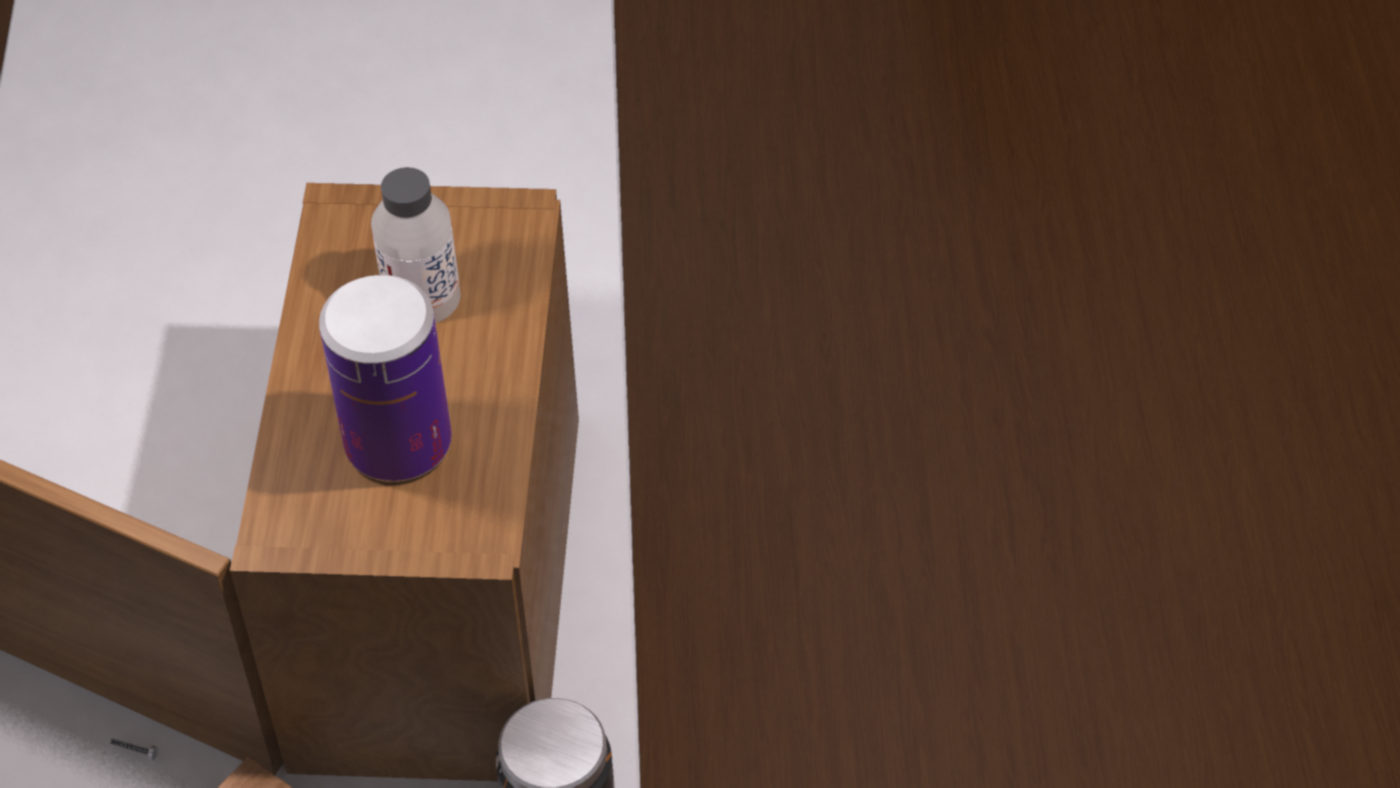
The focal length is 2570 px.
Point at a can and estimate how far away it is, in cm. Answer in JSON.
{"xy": [386, 377], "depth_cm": 147.3}
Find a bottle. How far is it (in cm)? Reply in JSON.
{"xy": [417, 238], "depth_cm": 157.3}
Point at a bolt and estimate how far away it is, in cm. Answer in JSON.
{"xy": [126, 745], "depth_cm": 171.1}
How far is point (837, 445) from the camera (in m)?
3.015
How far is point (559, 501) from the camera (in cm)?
175.2
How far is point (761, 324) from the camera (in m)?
3.131
